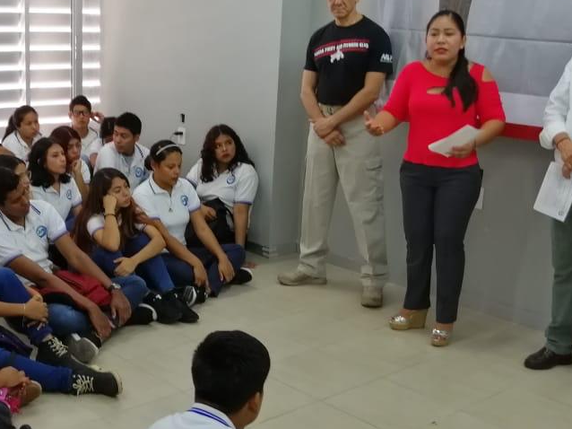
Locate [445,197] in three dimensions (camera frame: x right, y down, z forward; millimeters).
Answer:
(771, -81, 4400)

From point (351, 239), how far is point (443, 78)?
57.6 inches

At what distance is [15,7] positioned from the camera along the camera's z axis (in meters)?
6.57

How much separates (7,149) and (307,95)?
85.0 inches

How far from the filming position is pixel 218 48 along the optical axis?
19.4ft

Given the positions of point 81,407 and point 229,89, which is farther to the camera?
point 229,89

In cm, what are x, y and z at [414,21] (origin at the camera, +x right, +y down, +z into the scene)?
(70, -106, 492)

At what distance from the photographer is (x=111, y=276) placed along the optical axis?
4.46 m

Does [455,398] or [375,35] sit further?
[375,35]

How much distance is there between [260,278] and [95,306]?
1.46 m

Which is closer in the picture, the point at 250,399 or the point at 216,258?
the point at 250,399

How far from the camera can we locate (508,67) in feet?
14.9

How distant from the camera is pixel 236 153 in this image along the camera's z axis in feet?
18.2

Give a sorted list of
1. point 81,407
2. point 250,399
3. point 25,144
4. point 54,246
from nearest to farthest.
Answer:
point 250,399 < point 81,407 < point 54,246 < point 25,144

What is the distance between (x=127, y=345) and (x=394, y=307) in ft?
5.11

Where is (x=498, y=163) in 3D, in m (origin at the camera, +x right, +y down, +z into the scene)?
(1.10, -0.27, 4.74)

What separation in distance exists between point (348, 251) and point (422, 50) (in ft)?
4.49

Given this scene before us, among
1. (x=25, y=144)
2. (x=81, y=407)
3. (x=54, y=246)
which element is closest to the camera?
(x=81, y=407)

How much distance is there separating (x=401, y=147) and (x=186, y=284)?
58.3 inches

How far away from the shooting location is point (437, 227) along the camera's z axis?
4467 millimetres

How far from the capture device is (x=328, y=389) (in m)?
3.86

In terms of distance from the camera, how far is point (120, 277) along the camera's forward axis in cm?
444

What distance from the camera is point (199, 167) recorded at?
555 cm
